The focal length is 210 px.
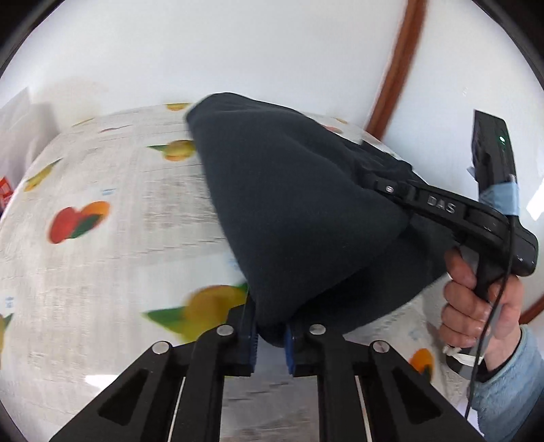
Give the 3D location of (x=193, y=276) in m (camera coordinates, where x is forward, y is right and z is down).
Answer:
(0.143, -0.055, 0.029)

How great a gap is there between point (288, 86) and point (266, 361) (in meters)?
0.615

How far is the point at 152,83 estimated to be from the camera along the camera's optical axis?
335 mm

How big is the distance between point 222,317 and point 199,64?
52.3cm

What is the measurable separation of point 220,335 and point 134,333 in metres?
0.078

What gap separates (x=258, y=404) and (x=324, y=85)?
2.334ft

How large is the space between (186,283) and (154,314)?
3.3cm

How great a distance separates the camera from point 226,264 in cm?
15.7

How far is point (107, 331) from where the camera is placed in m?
0.097

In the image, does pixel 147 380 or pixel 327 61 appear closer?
pixel 147 380

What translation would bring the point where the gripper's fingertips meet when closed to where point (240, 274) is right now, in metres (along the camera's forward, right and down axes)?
(0.023, -0.021, -0.006)

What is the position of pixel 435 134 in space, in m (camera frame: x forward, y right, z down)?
(0.455, 0.529, -0.323)

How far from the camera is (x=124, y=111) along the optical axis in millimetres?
340

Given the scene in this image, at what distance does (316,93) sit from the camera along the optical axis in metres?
0.518

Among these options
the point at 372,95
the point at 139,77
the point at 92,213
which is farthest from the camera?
the point at 372,95

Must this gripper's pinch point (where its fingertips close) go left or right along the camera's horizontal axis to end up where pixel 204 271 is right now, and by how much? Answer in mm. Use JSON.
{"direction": "left", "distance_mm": 47}

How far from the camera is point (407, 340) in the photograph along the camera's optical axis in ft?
0.456

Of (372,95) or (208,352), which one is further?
(372,95)

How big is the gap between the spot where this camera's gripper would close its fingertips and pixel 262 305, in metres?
0.035

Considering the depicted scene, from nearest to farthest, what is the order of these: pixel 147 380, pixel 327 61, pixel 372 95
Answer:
pixel 147 380
pixel 327 61
pixel 372 95

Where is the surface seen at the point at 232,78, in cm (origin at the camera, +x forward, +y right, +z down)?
(40.9, -9.2, -39.2)

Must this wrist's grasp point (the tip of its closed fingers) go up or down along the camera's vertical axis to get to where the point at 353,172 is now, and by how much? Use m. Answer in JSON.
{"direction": "up", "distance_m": 0.098}

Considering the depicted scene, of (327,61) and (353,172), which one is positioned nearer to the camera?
(353,172)

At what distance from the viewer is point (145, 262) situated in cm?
14.1

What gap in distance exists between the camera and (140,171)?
211 mm

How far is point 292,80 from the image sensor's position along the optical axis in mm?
464
